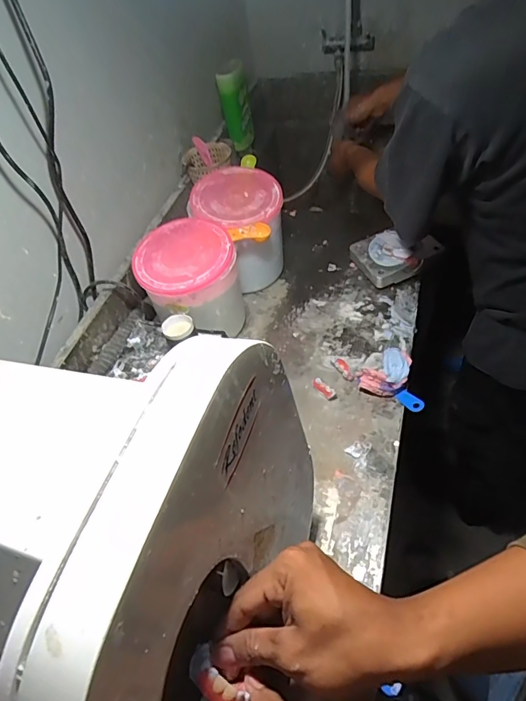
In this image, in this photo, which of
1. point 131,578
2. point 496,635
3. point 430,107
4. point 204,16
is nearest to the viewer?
point 131,578

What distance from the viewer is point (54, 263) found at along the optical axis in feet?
2.204

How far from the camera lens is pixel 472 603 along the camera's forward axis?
0.294 meters

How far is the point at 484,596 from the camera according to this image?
297mm

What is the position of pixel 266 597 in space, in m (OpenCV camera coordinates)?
(0.002, 0.171, 0.313)

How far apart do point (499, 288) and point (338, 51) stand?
778 millimetres

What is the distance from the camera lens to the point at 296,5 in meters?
1.047

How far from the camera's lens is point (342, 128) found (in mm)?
1022

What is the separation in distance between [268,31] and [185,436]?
49.33 inches

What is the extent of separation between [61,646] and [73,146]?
686mm

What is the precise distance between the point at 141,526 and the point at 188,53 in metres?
1.024

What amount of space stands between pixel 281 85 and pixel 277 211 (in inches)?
26.34

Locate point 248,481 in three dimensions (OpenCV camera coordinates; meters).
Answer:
(-0.011, 0.095, 0.330)

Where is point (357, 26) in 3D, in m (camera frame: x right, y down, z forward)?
(0.221, -0.757, 1.056)

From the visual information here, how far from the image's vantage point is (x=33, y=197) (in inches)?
24.20

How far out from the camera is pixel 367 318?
77.2 centimetres

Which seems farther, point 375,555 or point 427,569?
point 427,569

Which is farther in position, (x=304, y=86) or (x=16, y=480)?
(x=304, y=86)

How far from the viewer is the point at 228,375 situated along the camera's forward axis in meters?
0.286

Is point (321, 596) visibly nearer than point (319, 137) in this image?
Yes

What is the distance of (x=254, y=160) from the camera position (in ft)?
2.669

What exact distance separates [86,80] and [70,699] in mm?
764

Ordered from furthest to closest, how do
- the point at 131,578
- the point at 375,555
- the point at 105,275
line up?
the point at 105,275 → the point at 375,555 → the point at 131,578
